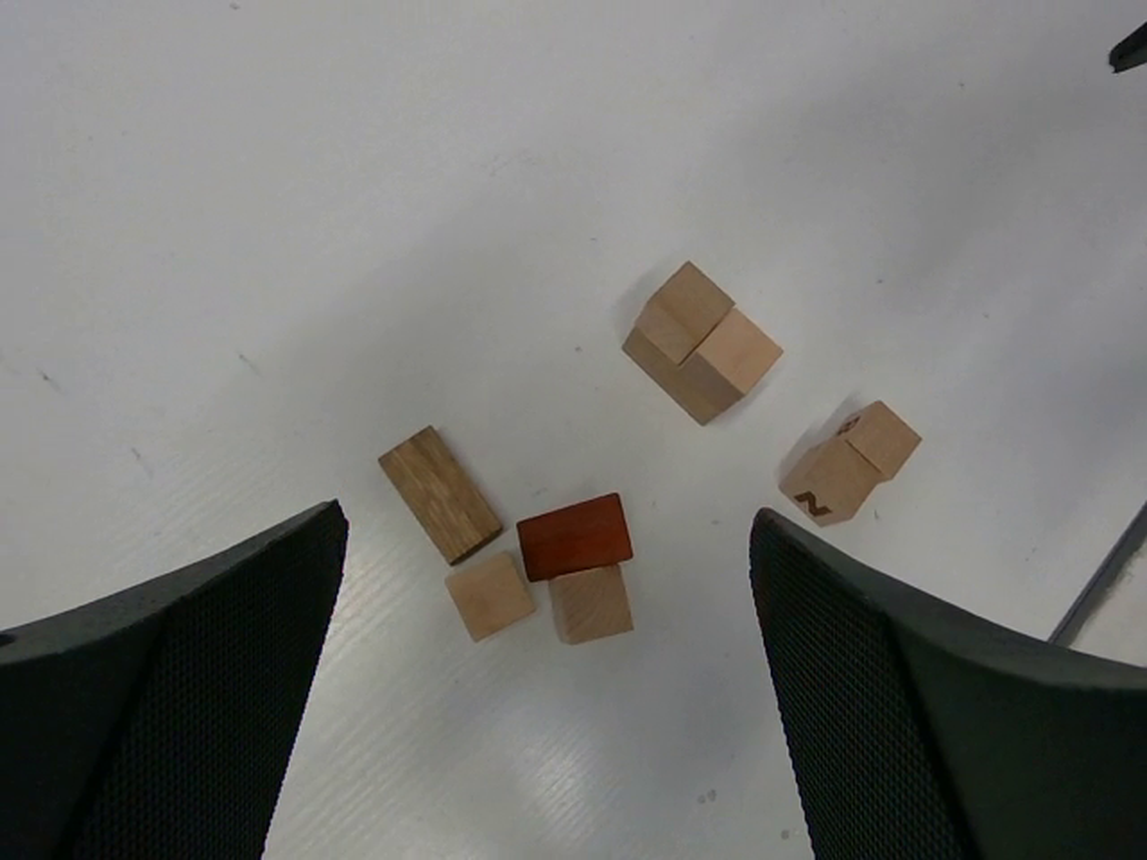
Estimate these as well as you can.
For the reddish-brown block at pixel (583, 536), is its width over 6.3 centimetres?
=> No
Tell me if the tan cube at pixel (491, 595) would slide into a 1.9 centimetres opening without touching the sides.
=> No
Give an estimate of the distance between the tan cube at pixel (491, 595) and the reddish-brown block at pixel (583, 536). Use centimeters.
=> Close to 4.8 centimetres.
